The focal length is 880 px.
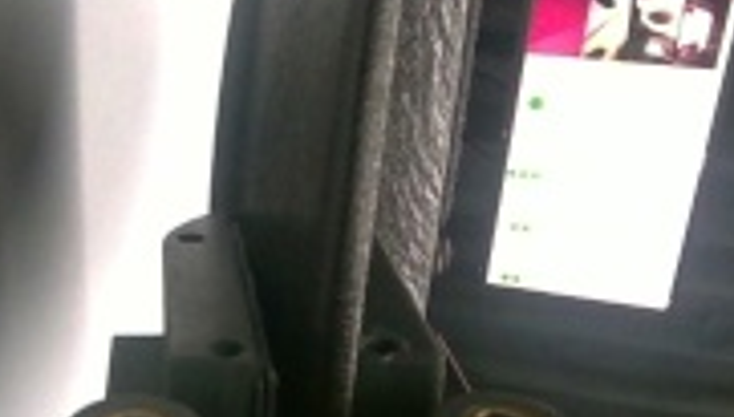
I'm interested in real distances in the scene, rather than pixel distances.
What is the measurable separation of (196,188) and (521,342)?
6.419 feet

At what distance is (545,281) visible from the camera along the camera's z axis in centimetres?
184.0

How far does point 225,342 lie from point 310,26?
0.032 metres

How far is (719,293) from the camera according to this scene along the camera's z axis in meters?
2.170

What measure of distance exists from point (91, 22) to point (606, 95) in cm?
156.4

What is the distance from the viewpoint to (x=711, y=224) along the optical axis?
83.57 inches

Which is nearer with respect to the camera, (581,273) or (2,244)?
(2,244)

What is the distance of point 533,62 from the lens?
1.709m

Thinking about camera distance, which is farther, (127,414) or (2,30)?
(2,30)

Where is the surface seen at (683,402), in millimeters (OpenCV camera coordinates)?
(729, 464, 2263)

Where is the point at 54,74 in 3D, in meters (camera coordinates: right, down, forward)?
(-0.082, -0.036, 0.224)

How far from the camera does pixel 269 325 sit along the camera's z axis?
9.3 cm

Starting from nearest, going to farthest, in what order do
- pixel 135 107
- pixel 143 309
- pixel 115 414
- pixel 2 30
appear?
pixel 115 414, pixel 2 30, pixel 135 107, pixel 143 309

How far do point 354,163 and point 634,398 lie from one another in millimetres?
2325

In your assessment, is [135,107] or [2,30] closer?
[2,30]

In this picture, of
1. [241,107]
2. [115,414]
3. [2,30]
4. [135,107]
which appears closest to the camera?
[115,414]

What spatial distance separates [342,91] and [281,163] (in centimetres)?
1.8

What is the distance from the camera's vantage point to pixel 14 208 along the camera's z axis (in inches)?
8.26

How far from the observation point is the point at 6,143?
20.1 centimetres

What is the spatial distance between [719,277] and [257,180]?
2199 millimetres

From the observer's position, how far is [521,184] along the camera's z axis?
178.2 cm

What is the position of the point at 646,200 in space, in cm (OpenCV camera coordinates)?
(50.5, -1.4, 177.7)

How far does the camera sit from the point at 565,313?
2.213 m
